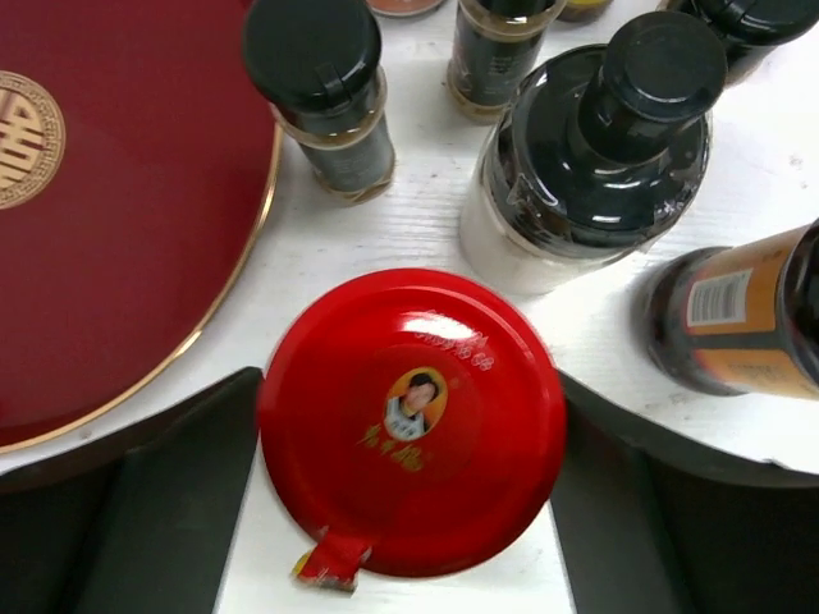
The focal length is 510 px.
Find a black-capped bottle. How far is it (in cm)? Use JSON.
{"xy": [593, 163], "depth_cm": 12.5}
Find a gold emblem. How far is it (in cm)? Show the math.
Pixel: (32, 127)
Edge pixels: (32, 81), (32, 196)
Size in the image = 196 - 81 = 115 px
Real size ≈ 5.8 cm
Depth = focal length * real size / size in the image = 510 * 5.8 / 115 = 25.7 cm
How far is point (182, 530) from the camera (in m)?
0.098
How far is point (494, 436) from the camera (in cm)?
10.9
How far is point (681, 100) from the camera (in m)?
0.101
